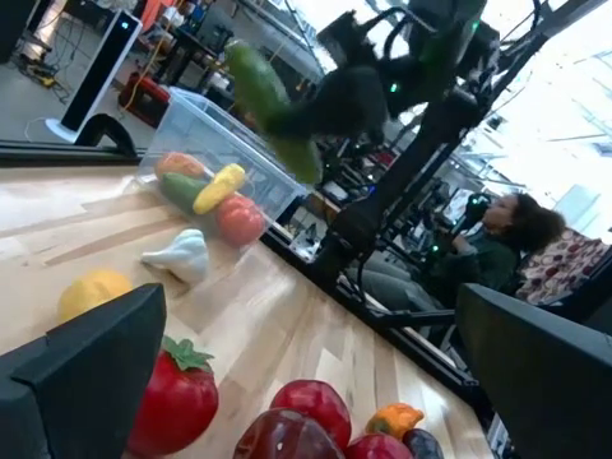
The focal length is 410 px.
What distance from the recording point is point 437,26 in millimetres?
388

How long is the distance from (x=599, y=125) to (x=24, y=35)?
18.226ft

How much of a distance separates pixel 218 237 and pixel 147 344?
546mm

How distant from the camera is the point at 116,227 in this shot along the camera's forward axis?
47.3 cm

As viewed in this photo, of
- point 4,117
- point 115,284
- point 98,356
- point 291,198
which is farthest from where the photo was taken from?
point 4,117

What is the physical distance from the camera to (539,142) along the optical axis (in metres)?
4.63

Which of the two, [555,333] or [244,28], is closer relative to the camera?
[555,333]

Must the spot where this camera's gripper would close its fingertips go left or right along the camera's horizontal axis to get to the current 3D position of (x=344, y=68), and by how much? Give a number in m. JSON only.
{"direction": "right", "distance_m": 0.033}

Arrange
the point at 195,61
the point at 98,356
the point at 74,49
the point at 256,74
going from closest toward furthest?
the point at 98,356 → the point at 256,74 → the point at 74,49 → the point at 195,61

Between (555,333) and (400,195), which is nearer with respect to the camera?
(555,333)

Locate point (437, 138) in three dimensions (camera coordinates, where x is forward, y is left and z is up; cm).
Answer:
(70.6, -21.9, 15.2)

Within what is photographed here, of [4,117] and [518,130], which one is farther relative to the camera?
[518,130]

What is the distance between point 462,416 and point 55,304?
2.151 feet

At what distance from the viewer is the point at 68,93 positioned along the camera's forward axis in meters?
3.40

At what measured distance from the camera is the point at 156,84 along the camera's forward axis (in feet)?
14.31

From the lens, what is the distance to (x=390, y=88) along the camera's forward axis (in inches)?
17.32

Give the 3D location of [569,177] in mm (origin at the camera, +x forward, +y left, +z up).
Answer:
(4556, -2790, 549)

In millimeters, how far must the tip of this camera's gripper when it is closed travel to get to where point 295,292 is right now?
576

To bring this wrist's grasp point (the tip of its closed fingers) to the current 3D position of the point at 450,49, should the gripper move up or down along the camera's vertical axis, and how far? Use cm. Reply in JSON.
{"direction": "up", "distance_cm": 19.4}

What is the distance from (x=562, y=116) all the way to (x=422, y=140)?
183.68 inches

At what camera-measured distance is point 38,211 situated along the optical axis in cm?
40.2

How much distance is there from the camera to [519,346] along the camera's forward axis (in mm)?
87

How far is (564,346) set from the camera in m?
0.08

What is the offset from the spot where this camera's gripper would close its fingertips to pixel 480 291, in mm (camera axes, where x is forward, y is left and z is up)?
(-7, -39, 5)

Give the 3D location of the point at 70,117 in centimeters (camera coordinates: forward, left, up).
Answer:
(282.7, 167.8, 79.7)

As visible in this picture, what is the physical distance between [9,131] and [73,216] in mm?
2523

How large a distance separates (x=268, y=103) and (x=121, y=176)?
1.013 ft
